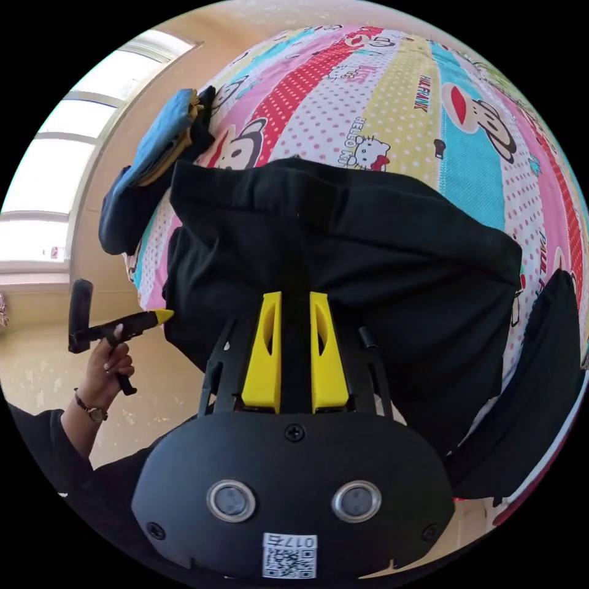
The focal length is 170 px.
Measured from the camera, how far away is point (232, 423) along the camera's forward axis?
4.6 cm

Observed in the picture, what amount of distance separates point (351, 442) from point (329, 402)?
0.064 ft

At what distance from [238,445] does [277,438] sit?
0.041 feet

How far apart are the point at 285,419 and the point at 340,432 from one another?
0.059ft

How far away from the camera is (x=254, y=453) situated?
3.8cm

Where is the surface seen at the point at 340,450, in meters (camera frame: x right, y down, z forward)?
(0.014, 0.045, 0.039)

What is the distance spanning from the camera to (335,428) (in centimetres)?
4.5

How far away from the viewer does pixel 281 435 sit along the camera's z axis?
0.04 m

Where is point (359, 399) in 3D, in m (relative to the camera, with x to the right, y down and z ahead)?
(0.026, 0.039, 0.059)

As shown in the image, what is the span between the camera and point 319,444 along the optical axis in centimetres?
4.1

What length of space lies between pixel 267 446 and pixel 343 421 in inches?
0.99

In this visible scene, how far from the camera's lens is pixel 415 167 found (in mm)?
170

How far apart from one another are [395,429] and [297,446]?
1.30 inches

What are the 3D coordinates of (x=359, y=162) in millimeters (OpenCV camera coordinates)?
(99, -208, 200)

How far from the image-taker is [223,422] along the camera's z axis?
0.05 meters

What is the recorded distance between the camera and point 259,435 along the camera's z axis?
0.04 meters

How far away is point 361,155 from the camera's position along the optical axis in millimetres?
198
